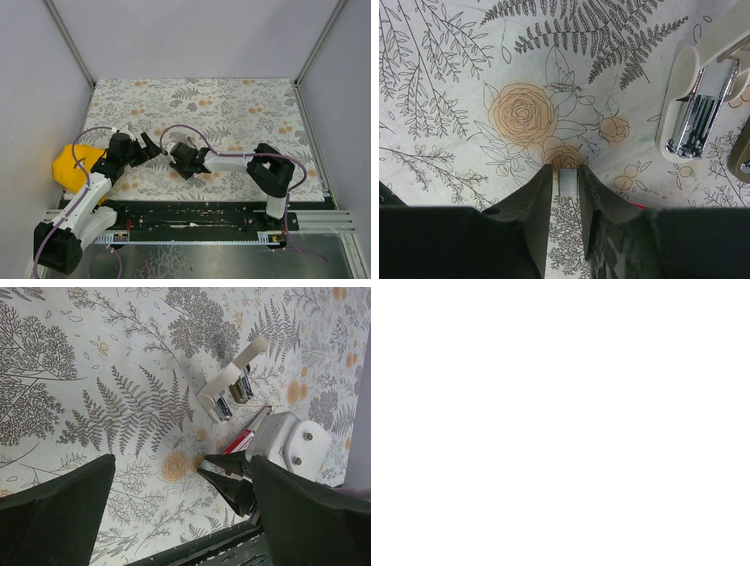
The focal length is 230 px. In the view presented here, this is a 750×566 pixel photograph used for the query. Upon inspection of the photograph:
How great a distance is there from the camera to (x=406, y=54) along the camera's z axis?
12.9 centimetres

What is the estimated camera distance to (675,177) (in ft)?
0.499

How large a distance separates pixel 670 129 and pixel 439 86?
13.9 centimetres

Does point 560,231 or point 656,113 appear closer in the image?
point 656,113

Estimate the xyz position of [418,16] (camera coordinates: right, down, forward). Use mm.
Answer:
(-80, -68, 122)

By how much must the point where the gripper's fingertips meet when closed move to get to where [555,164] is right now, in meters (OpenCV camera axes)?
(-0.006, -0.004, 0.001)

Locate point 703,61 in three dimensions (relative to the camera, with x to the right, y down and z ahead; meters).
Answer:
(0.062, -0.036, 0.101)

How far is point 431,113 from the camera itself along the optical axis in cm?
14.1

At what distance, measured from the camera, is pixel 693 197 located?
157 mm

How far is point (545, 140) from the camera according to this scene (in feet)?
0.475

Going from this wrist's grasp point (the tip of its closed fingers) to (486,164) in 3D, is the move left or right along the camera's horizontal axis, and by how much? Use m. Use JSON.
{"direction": "left", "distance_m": 0.053}

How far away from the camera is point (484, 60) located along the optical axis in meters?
0.129

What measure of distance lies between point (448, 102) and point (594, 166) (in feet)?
0.326

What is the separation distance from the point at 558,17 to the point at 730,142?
5.07 inches

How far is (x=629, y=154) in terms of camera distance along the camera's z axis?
14.7cm

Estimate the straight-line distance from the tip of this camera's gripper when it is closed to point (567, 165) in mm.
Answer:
4

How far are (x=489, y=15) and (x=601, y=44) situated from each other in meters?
0.062

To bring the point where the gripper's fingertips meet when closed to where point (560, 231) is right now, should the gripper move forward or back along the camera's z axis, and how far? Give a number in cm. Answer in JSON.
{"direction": "forward", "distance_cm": 2.1}

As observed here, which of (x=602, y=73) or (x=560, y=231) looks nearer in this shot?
(x=602, y=73)

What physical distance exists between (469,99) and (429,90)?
24 mm

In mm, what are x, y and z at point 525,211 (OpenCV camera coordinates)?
(-13, 22, 74)

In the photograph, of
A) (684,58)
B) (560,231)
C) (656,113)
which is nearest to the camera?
(684,58)

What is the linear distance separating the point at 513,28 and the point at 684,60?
91 millimetres

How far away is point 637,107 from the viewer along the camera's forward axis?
13.6 cm

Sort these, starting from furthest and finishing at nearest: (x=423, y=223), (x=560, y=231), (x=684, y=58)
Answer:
(x=560, y=231) → (x=684, y=58) → (x=423, y=223)

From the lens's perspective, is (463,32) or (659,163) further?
(659,163)

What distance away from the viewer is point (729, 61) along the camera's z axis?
0.349 feet
